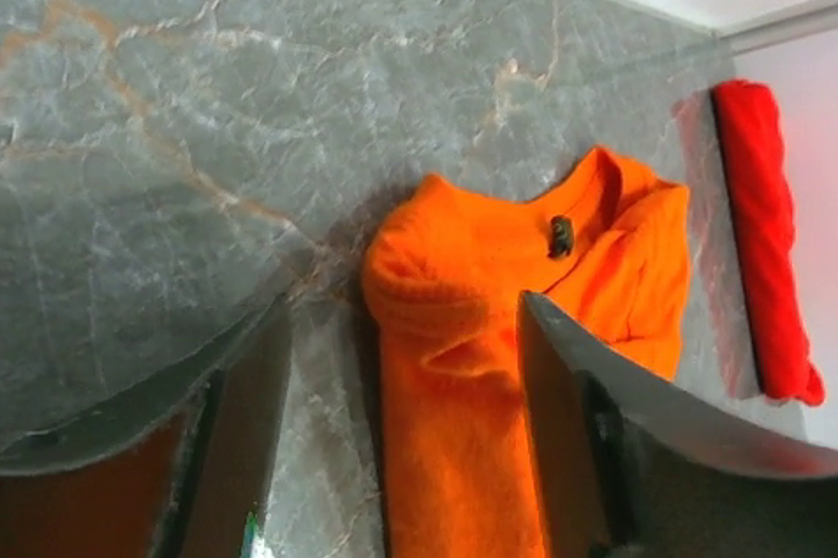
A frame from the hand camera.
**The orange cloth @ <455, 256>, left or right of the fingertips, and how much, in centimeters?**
1.5 centimeters right.

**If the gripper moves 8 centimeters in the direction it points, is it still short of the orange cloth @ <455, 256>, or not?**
no

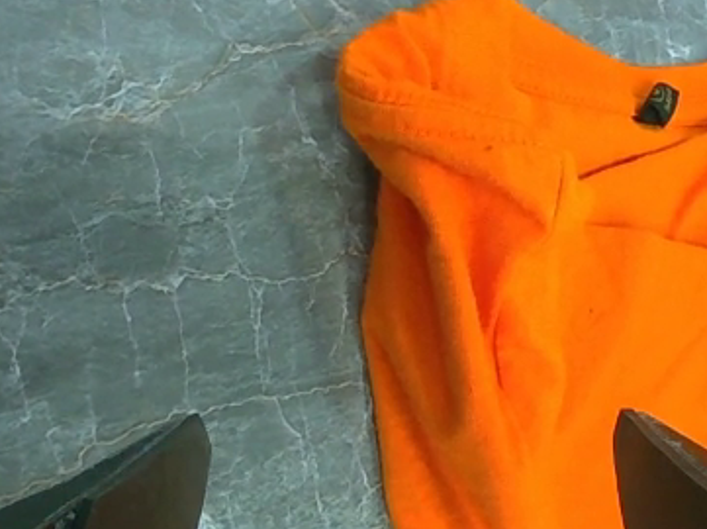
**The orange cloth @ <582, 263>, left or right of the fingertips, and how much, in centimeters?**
5.5 centimeters right.

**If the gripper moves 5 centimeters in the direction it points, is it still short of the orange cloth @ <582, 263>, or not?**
yes

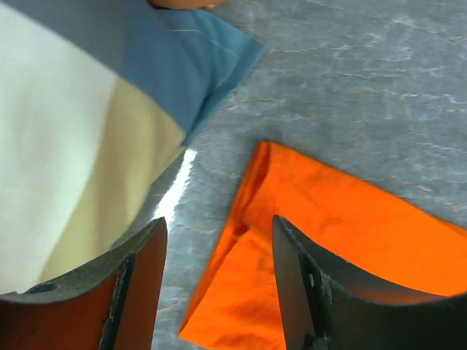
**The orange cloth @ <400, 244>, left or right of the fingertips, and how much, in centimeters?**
16.2 centimeters right.

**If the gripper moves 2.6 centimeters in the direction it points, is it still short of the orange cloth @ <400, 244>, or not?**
yes

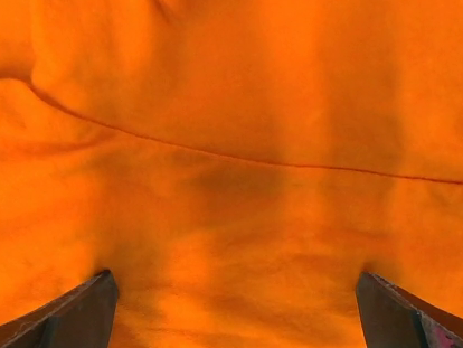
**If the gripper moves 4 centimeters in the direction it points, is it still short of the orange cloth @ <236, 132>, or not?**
no

